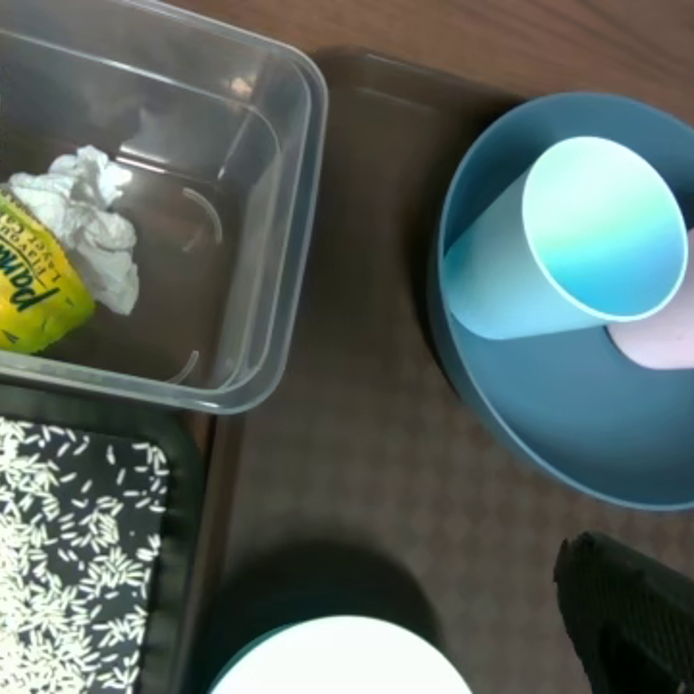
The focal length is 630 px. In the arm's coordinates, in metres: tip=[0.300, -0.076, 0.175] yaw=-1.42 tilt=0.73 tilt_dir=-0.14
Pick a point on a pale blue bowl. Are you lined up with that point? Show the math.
Pale blue bowl: pixel (656, 440)
Going straight down, the gripper lands at: (151, 522)
Error right in the image ≈ 0.251 m
Error up in the image ≈ 0.040 m
Image right, in the arm's axes = (cos(yaw), sin(yaw)) = (cos(-1.42), sin(-1.42)) = (0.150, -0.989)
Image up, in the arm's axes = (-sin(yaw), cos(yaw)) = (0.989, 0.150)
Move = error right · image right + error up · image up = 0.251 · (0.150, -0.989) + 0.040 · (0.989, 0.150) = (0.077, -0.242) m
Target = tip + move = (0.300, -0.076) + (0.077, -0.242) = (0.377, -0.318) m
Distance to move = √(0.077² + (-0.242)²) = 0.254 m
Lined up (within 0.02 m)? 0.254 ≥ 0.02, so no
